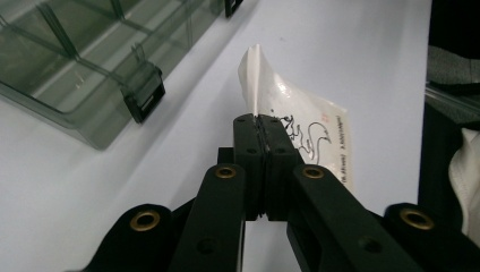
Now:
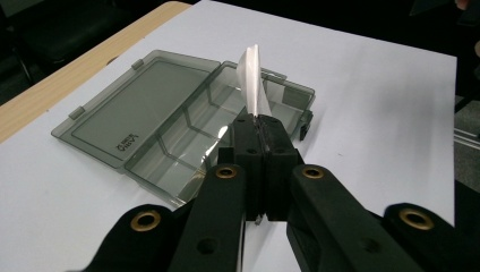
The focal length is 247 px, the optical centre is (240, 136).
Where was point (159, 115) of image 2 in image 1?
out of view
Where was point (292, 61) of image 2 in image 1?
out of view
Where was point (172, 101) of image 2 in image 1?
out of view
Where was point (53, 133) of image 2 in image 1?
out of view
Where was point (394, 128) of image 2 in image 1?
[358, 13]
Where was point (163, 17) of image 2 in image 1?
out of view
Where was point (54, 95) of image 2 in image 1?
out of view
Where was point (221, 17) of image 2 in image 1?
out of view
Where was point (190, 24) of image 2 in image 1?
out of view
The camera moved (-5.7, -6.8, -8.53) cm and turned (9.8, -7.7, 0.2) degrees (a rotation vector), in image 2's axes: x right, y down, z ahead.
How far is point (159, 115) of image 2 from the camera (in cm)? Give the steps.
Same point in image 1: out of view, so can't triangulate
Depth by eye ≈ 32.9 cm
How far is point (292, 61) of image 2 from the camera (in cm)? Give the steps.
Same point in image 1: out of view, so can't triangulate
Depth by eye ≈ 40.7 cm
